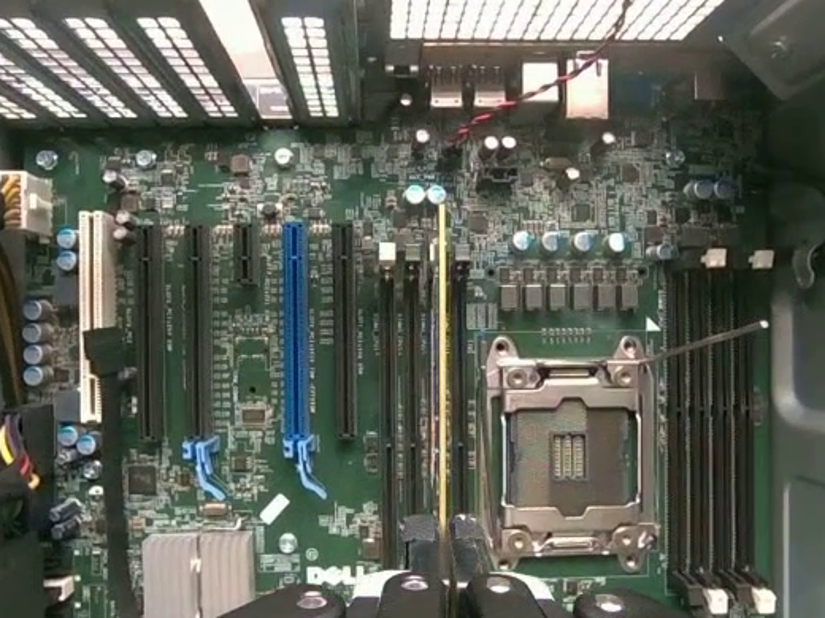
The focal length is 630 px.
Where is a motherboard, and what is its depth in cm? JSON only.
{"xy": [314, 295], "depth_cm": 27.0}
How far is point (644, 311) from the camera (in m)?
0.274
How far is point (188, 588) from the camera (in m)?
0.256
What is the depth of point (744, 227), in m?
0.277
